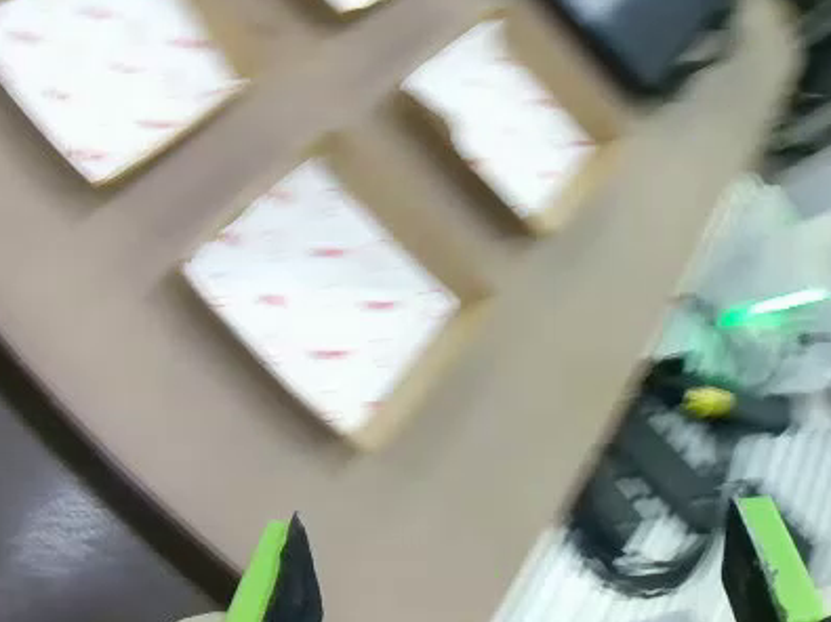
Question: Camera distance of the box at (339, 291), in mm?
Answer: 434 millimetres

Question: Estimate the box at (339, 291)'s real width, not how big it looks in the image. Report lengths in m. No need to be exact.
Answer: 0.15 metres

